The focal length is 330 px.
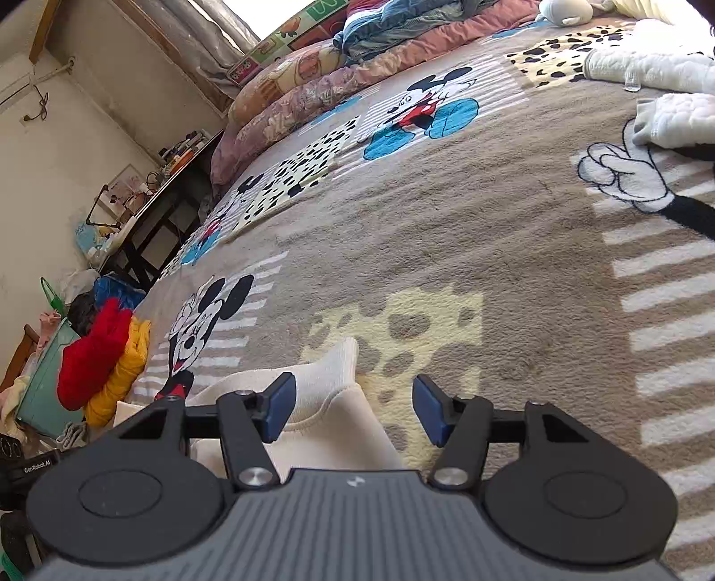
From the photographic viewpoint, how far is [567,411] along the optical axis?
11.9cm

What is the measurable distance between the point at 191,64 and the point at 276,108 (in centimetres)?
75.3

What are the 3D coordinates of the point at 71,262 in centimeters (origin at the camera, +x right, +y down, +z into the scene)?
(-154.9, -21.9, 133.6)

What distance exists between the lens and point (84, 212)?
56.04 inches

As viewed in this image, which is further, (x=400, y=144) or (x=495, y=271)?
(x=400, y=144)

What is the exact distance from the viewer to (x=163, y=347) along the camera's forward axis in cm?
48.3

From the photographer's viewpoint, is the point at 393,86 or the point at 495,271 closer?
the point at 495,271

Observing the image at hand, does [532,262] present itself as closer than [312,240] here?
Yes

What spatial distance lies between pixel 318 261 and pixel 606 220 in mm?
253

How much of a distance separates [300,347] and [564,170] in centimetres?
25.0

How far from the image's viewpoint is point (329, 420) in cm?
15.7

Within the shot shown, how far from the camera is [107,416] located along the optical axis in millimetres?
457

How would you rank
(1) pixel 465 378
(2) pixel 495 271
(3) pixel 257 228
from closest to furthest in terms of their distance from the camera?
1. (1) pixel 465 378
2. (2) pixel 495 271
3. (3) pixel 257 228

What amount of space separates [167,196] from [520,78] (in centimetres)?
218.2

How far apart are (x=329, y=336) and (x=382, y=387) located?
7.2 centimetres

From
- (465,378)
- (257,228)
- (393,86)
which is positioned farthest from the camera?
(393,86)

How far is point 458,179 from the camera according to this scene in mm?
273

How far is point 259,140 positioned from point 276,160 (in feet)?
1.099

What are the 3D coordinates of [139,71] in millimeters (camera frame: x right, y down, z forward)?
(-1296, -1399, 1336)

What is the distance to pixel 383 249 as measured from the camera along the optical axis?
274 millimetres

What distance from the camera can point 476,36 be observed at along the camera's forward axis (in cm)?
63.9

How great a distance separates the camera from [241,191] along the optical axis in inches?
35.38

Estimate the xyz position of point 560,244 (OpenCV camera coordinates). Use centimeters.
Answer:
(12.5, -3.5, 17.1)
